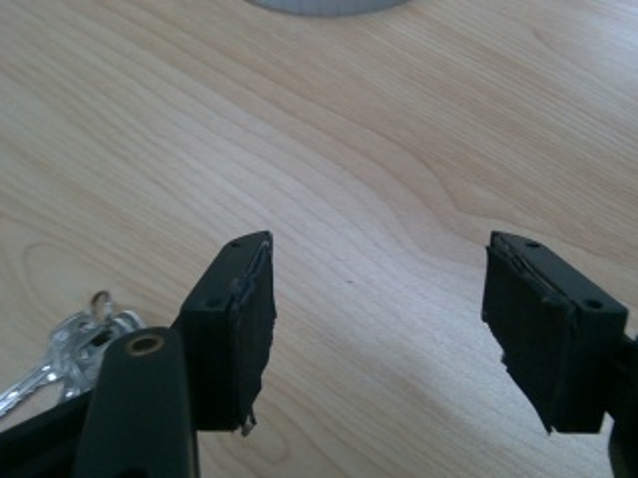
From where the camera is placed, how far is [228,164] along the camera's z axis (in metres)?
0.20

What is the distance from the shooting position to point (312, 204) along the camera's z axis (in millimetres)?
192

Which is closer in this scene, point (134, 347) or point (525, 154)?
point (134, 347)

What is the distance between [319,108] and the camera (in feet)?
0.69

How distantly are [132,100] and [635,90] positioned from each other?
0.807 feet

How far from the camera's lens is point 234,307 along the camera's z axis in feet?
0.24

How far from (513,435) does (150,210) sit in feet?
0.57

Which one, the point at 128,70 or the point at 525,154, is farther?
the point at 128,70

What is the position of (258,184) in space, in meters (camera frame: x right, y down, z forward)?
(-0.027, -0.025, 0.198)

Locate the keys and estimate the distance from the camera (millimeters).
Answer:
(68, 353), 177 millimeters

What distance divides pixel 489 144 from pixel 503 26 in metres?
0.07

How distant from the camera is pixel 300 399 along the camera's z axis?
0.531 feet

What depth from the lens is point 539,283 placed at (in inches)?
3.03

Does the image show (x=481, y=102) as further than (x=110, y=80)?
No

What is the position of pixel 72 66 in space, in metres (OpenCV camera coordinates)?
(-0.131, -0.092, 0.237)

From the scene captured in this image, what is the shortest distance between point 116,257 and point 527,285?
0.554 feet

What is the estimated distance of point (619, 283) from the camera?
0.543 ft

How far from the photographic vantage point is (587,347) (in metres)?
0.07
